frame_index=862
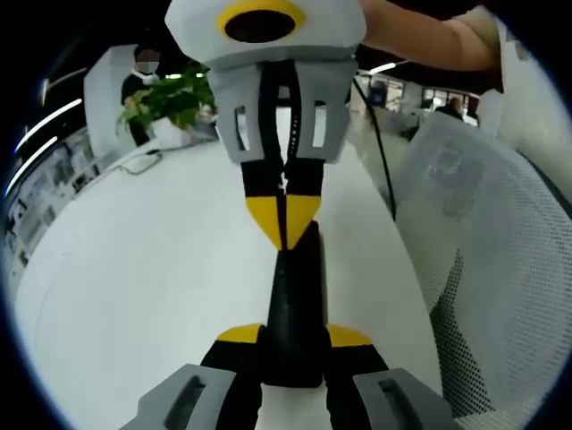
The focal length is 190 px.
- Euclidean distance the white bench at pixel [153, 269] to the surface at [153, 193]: 20.8 centimetres
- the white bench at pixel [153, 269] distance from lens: 15.9 centimetres
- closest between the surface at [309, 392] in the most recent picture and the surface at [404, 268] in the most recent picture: the surface at [309, 392] in the most recent picture
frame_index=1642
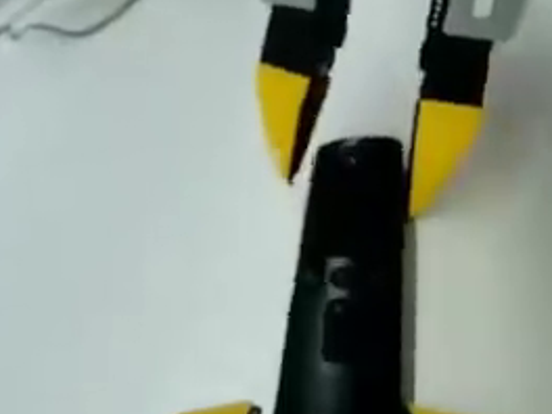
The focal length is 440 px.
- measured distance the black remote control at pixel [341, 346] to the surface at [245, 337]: 4.9 centimetres
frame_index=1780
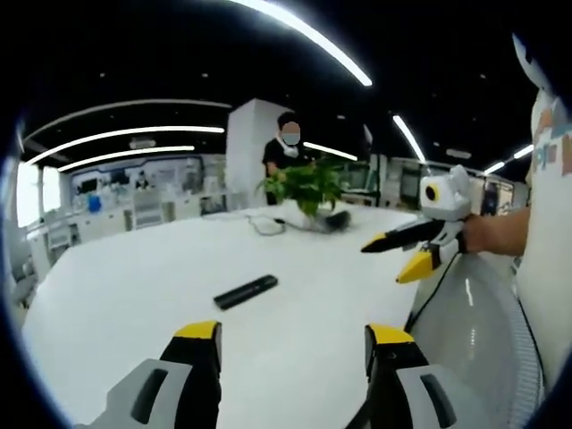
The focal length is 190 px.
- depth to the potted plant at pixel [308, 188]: 76.2 centimetres
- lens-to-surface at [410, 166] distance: 357.6 centimetres
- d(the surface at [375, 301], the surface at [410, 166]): 439.9 centimetres
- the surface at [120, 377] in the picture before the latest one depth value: 16.1 centimetres
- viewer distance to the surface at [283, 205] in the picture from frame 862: 11.9 centimetres
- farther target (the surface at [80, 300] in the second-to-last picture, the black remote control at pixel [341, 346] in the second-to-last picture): the surface at [80, 300] in the second-to-last picture
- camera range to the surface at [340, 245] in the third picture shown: 66.5 centimetres
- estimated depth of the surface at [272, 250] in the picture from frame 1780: 59.9 centimetres
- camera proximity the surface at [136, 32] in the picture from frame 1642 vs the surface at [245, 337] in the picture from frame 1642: the surface at [245, 337] in the picture from frame 1642
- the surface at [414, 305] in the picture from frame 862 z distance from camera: 12.9 centimetres
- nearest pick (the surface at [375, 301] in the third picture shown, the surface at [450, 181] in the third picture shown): the surface at [450, 181] in the third picture shown
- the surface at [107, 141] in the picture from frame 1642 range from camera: 26.6 centimetres
